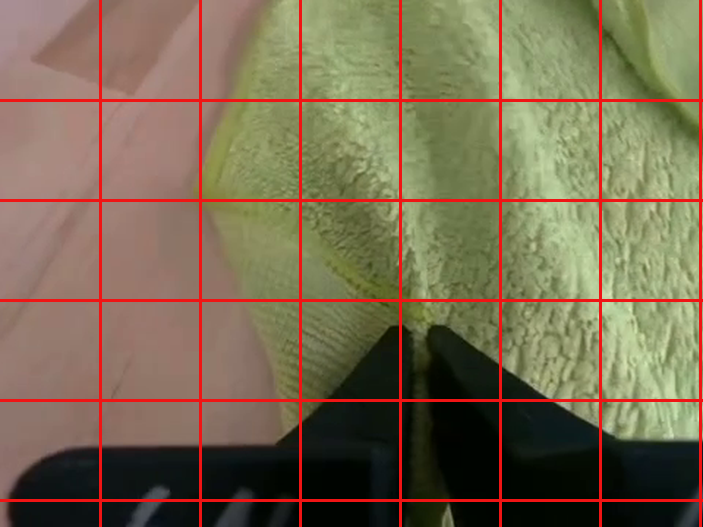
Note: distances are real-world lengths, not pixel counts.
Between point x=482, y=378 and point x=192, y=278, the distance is 7.0 cm.
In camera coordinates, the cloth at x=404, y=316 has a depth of 10.8 cm.
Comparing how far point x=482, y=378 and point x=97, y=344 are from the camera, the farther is point x=97, y=344.
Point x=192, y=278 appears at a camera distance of 11.2 cm.
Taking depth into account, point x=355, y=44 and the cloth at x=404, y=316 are 8.1 cm apart.
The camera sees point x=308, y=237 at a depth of 11.5 cm.
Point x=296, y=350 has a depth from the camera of 10.6 cm.
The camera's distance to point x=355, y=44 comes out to 13.6 cm.
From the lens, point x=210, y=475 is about 3.5 cm away.
